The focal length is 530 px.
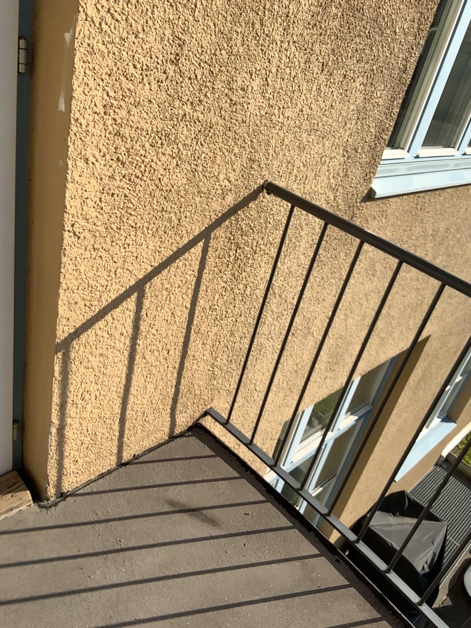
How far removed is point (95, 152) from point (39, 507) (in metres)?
1.15

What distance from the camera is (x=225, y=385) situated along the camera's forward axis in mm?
2162

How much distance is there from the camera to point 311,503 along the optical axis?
6.23ft

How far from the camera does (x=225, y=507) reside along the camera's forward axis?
183 centimetres

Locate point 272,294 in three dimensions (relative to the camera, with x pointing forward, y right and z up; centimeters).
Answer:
(207, 14, 7)

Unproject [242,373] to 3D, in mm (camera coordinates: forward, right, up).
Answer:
(2213, 26, -256)

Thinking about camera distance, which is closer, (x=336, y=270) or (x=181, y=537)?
(x=181, y=537)

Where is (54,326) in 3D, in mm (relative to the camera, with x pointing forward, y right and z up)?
(1395, -485, -37)

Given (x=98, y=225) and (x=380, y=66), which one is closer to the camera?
(x=98, y=225)

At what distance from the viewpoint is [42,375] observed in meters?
1.54

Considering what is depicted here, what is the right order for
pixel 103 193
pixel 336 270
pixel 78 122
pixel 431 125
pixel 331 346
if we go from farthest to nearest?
1. pixel 331 346
2. pixel 431 125
3. pixel 336 270
4. pixel 103 193
5. pixel 78 122

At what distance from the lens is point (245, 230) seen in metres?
1.73

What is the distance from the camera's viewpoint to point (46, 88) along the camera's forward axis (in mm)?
1141

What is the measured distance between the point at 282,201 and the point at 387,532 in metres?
1.18

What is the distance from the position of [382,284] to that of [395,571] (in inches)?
55.4

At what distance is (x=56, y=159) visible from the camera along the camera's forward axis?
3.86ft

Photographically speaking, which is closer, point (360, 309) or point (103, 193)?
point (103, 193)

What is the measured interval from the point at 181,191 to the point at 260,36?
0.44m

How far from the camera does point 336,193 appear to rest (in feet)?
6.70

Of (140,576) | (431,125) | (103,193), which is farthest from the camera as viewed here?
(431,125)

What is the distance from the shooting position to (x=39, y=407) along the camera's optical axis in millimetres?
1590

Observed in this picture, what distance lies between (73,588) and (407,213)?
2070mm

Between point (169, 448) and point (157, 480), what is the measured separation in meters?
0.16
